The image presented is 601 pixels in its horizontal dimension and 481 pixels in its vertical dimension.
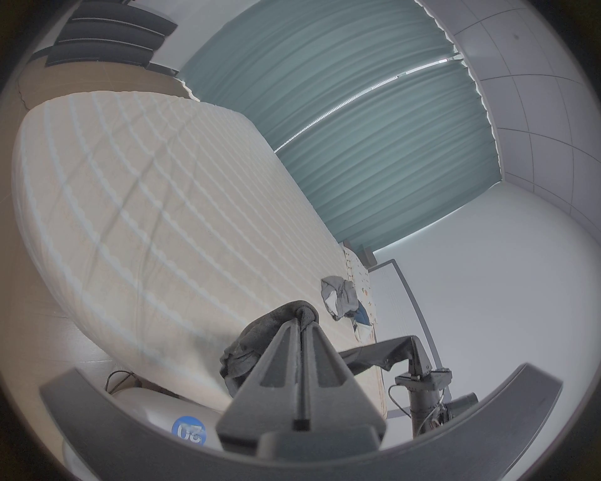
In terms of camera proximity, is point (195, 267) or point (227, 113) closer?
point (195, 267)

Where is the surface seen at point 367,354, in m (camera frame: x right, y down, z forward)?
(0.121, 0.203, 0.239)

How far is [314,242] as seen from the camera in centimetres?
102.8

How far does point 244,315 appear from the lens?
14.06 inches

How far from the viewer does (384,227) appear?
1.867 meters

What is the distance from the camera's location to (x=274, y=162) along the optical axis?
3.673ft

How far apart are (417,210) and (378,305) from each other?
48.51 inches

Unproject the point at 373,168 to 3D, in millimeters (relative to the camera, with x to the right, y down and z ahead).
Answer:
(768, -750, 1530)

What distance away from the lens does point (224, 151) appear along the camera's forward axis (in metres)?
0.599

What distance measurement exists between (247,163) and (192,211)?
47.9 centimetres

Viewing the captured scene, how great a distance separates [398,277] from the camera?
58.17 inches

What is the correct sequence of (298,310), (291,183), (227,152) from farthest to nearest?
(291,183) → (227,152) → (298,310)

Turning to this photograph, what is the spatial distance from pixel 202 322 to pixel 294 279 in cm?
39.6

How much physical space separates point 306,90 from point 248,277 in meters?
1.731

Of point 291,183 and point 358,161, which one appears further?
point 358,161

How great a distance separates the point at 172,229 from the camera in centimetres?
29.2

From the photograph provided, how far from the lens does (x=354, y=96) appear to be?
1.182 m

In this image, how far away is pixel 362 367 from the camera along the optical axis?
23.3 centimetres

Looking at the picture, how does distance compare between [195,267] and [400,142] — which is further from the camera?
[400,142]

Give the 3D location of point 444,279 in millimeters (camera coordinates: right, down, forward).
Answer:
(1299, 355, 1134)

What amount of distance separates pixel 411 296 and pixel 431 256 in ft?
1.696

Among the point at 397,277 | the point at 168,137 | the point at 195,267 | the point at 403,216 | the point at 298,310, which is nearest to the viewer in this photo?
the point at 298,310

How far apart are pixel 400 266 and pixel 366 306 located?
2.362 ft
